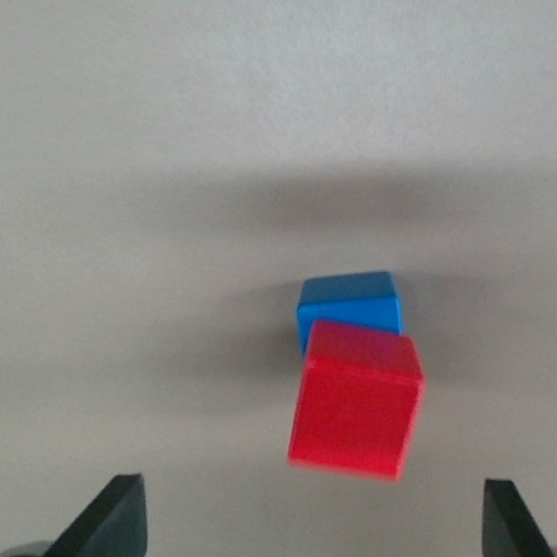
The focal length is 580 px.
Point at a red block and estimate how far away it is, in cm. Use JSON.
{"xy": [361, 382], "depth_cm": 24.1}
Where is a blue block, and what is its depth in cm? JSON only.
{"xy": [364, 300], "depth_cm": 28.8}
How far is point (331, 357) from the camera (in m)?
0.247
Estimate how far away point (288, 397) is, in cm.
34.7
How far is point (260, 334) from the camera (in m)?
0.336
